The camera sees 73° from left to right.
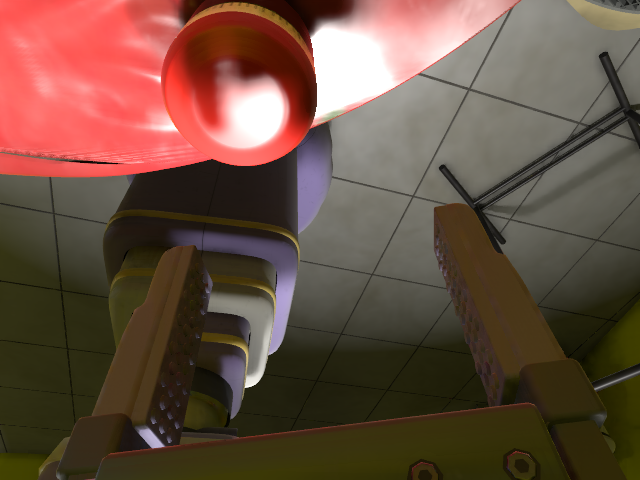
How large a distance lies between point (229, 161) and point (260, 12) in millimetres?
59

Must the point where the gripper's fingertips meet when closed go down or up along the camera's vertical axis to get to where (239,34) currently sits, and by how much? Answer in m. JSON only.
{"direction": "up", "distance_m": 0.074}

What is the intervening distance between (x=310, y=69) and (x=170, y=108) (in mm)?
57

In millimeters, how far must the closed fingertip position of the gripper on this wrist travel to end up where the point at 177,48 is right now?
92

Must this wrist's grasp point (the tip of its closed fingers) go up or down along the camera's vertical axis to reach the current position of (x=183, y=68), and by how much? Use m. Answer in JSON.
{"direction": "up", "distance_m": 0.065}

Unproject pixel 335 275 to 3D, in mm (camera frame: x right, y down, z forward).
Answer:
(47, 108, 1327)

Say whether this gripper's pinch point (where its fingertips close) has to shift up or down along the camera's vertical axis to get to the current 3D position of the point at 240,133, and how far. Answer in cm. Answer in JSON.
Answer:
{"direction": "up", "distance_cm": 4.5}

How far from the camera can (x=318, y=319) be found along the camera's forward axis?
57.35 inches

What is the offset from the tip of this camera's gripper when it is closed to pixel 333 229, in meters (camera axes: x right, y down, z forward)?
(0.039, -0.031, 1.081)

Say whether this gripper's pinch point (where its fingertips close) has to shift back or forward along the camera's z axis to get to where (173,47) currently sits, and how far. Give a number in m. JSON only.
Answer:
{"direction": "forward", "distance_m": 0.030}

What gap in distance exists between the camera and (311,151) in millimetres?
834

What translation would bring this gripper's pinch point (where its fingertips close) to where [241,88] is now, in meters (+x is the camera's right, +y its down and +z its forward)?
(-0.028, -0.059, 0.033)

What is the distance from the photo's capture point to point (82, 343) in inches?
58.34

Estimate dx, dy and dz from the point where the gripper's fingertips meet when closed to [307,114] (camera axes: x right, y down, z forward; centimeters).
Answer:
(-0.4, -5.2, 4.4)

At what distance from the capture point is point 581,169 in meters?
1.121

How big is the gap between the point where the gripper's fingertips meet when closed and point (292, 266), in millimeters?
465

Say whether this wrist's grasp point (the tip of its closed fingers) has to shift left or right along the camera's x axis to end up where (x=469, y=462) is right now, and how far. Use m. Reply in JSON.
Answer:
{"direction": "right", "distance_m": 0.022}

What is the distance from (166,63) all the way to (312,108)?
5.7 cm

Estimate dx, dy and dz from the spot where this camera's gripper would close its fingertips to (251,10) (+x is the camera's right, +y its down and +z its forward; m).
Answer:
(-0.024, -0.087, 0.031)

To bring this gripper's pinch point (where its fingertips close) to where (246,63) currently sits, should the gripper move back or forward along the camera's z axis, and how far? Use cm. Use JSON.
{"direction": "forward", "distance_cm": 2.7}
